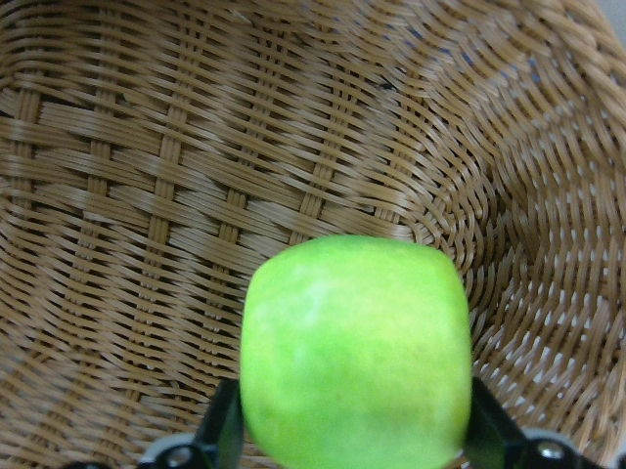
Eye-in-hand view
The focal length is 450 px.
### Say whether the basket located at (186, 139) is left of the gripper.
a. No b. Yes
b. Yes

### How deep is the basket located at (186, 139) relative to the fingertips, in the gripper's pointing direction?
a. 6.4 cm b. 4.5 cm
b. 4.5 cm

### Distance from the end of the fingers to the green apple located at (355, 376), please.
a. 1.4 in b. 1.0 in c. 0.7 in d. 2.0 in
a. 1.4 in

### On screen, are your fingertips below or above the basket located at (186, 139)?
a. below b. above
a. below

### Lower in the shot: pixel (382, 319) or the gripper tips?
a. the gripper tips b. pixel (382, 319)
a. the gripper tips

